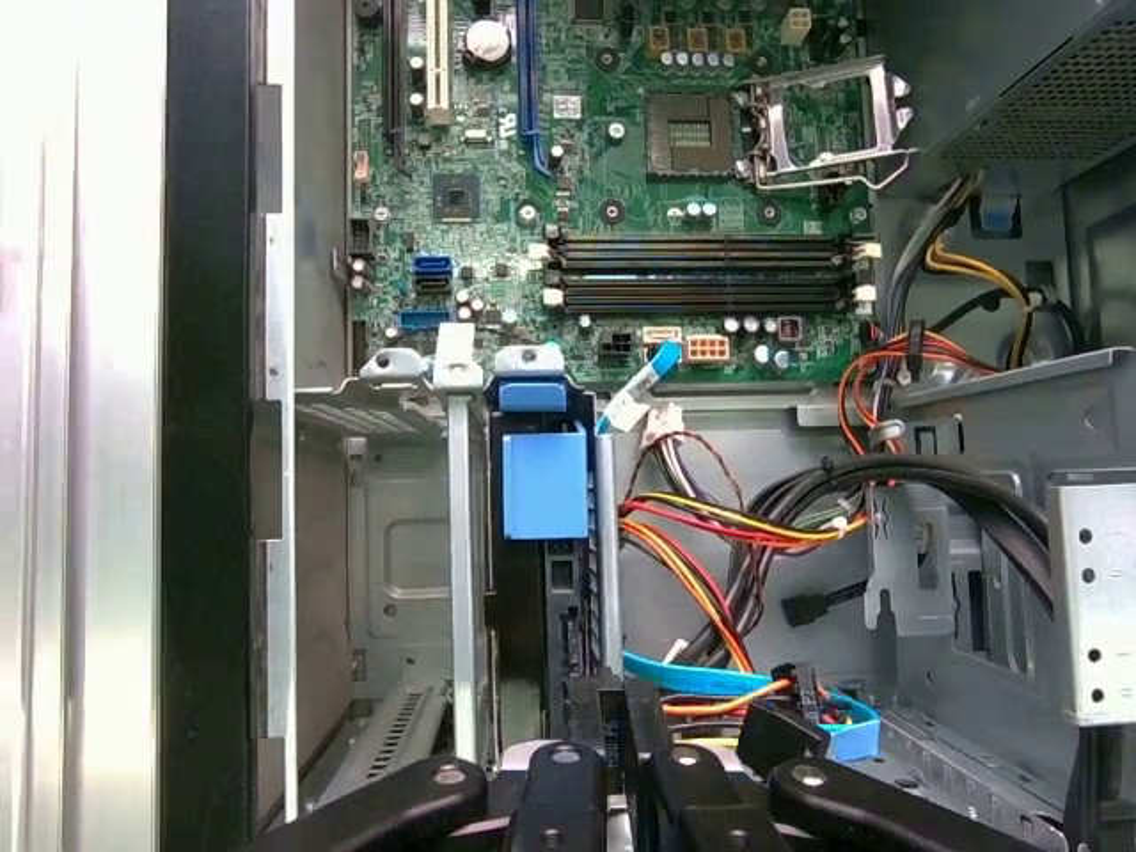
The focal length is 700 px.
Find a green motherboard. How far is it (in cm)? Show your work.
Pixel: (625, 149)
Edge pixels: (350, 193), (868, 193)
Span in the image = 868 − 350 = 518 px
True span ≈ 24.1 cm
Depth = focal length × true span ÷ span in the image = 700 × 24.1 ÷ 518 = 32.6 cm
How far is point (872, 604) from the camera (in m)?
0.280
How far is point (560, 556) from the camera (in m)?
0.178
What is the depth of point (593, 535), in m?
0.184
